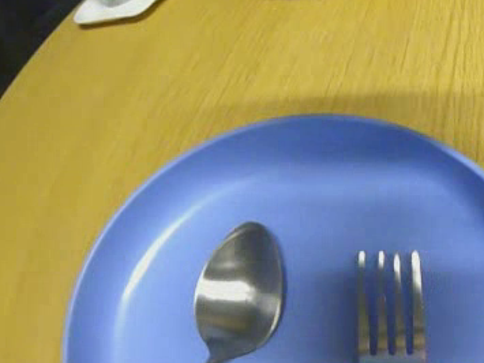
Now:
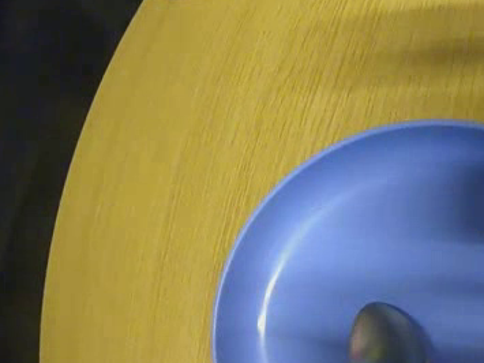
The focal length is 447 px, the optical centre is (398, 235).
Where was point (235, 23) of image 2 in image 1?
[134, 52]
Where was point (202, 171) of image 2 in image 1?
[76, 184]
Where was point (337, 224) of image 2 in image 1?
[201, 226]
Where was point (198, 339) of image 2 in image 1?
[52, 358]
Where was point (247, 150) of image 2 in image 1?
[122, 164]
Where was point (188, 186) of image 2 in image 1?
[61, 199]
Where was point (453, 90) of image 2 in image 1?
[326, 108]
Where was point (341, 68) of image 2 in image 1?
[224, 90]
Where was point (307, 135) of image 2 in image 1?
[182, 149]
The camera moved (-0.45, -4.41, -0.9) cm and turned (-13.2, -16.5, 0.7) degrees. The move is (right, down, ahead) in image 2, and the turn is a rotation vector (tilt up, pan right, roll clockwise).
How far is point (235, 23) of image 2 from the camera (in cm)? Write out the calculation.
Same point in image 1: (134, 52)
Lens distortion: too large to triangulate
Depth ~ 29.3 cm
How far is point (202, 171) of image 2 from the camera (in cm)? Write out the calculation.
Same point in image 1: (76, 184)
Lens distortion: too large to triangulate
Depth ~ 27.4 cm
